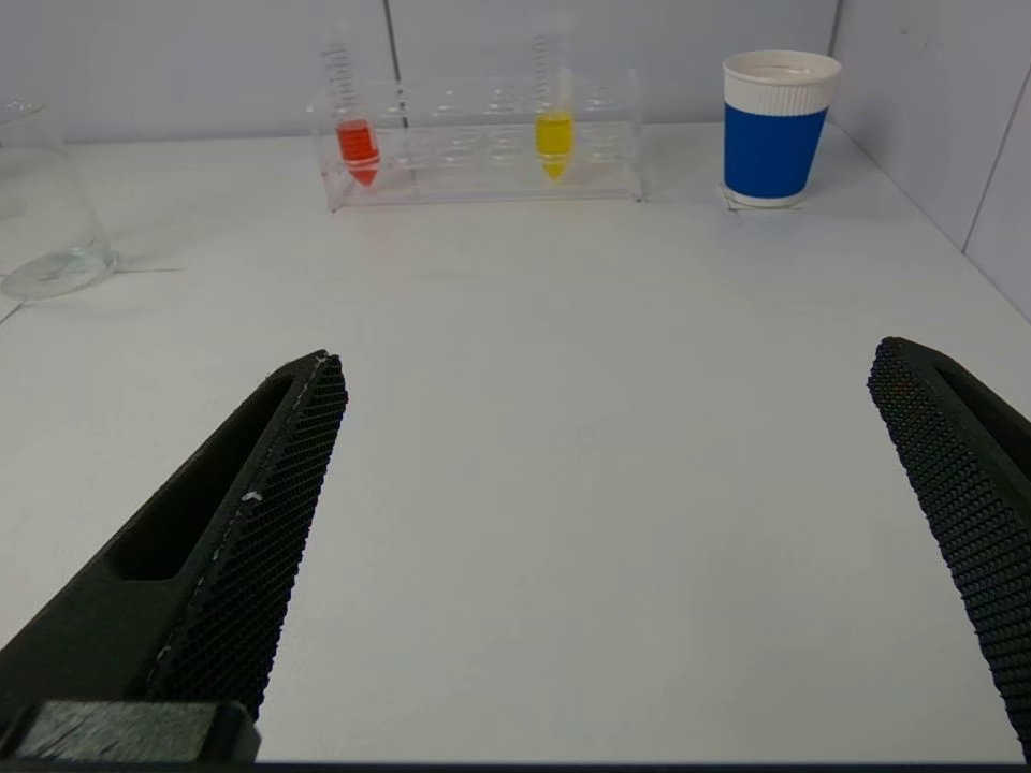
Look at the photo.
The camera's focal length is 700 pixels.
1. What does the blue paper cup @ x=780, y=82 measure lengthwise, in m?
Somewhere around 0.107 m.
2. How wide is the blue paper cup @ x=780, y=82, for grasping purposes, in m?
About 0.063 m across.
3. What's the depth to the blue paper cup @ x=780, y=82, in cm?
It's roughly 44.0 cm from the lens.
